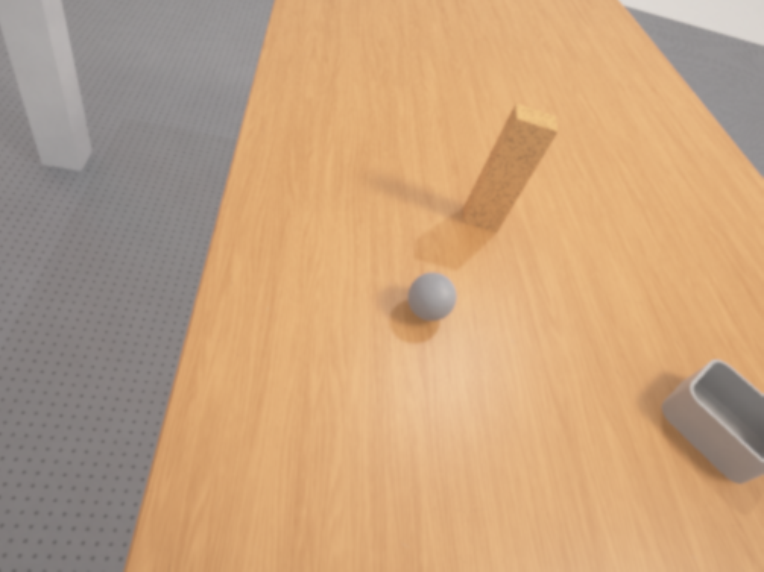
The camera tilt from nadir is 42°.
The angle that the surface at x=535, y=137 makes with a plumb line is 0°.
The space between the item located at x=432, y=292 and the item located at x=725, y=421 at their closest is 19.5 cm.
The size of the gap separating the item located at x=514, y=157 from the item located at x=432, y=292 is 11.0 cm.
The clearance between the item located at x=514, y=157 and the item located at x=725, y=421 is 21.3 cm.
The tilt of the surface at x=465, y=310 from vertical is 90°.
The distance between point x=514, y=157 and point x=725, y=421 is 28.8 cm.
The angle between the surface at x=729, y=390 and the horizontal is 90°.
